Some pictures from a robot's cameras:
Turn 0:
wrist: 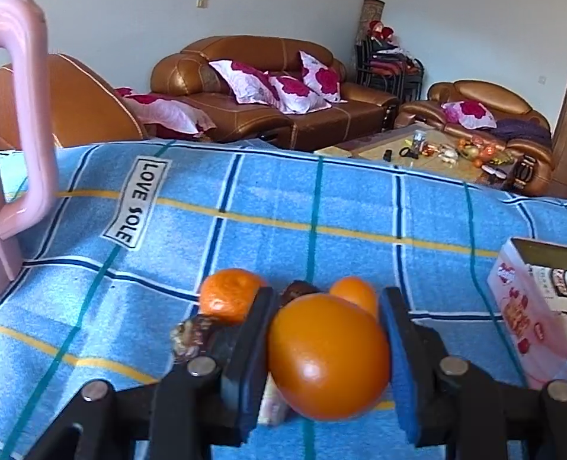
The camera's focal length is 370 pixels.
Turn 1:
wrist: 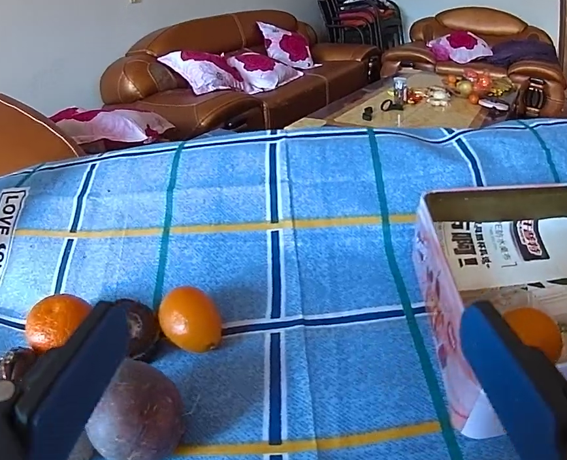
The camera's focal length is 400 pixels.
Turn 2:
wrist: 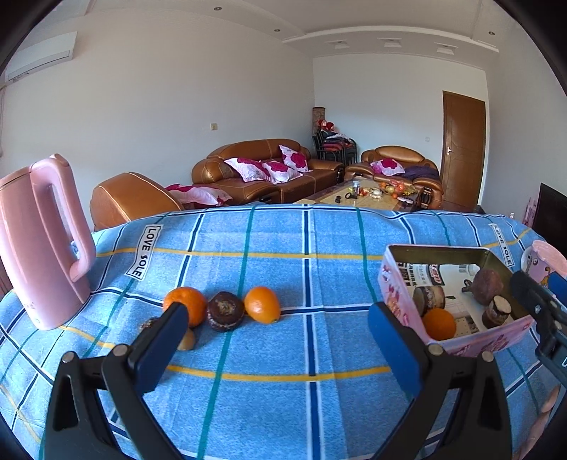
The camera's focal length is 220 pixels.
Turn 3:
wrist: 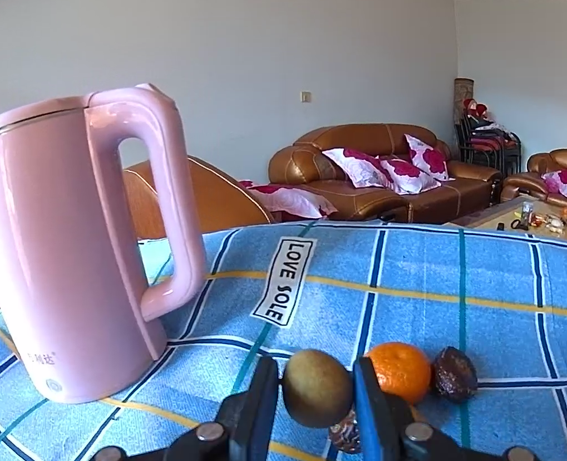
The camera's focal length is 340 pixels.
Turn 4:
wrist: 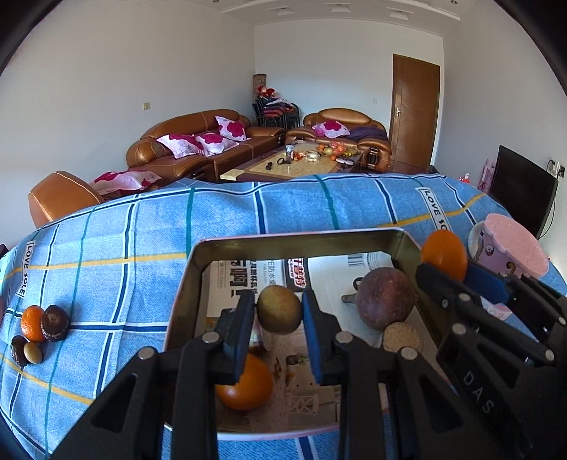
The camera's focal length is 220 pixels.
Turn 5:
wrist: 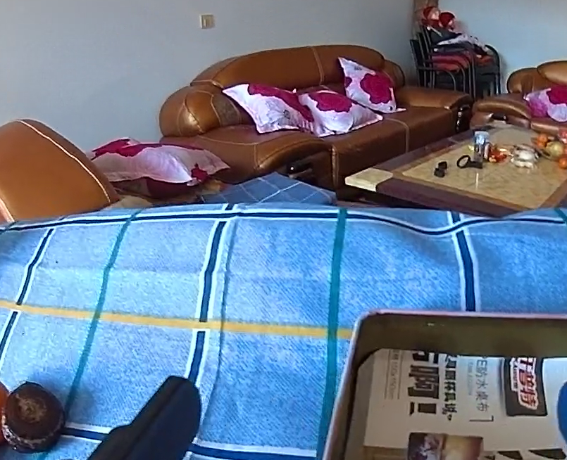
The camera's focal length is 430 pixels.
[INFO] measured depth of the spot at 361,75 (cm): 290.1
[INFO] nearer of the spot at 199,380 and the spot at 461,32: spot at 199,380
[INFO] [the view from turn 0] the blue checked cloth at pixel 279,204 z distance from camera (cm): 32.1
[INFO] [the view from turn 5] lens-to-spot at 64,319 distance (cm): 27.1
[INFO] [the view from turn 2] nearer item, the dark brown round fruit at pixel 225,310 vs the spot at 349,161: dark brown round fruit at pixel 225,310
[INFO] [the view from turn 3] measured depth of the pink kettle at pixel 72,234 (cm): 19.7
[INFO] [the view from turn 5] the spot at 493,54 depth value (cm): 345.9
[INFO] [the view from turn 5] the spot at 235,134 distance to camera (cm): 213.1
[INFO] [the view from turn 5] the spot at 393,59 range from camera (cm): 382.5
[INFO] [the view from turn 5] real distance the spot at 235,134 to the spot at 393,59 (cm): 240.6
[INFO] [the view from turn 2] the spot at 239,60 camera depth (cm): 223.4
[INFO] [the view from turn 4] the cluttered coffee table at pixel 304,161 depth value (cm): 158.8
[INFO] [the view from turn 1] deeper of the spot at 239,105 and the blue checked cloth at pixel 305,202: spot at 239,105
